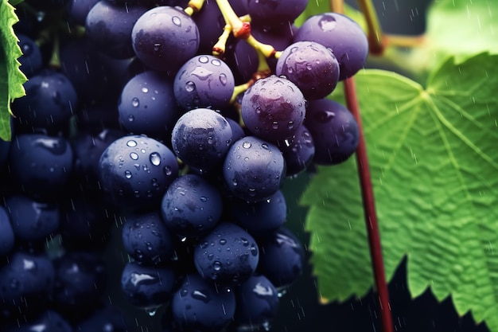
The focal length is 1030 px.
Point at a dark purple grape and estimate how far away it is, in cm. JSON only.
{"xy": [137, 171], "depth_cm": 24.6}
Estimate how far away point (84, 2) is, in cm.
26.8
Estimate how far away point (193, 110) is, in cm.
24.2
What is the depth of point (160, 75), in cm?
25.8
